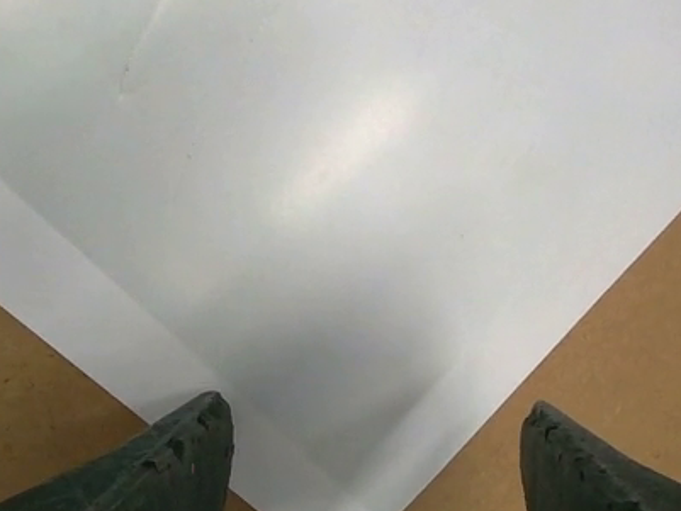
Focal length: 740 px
Quick one: depth of the spot at [257, 469]? -> 6.2 inches
Quick one: depth of the spot at [112, 438]? -> 5.7 inches
Quick one: depth of the spot at [264, 73]? -> 5.6 inches
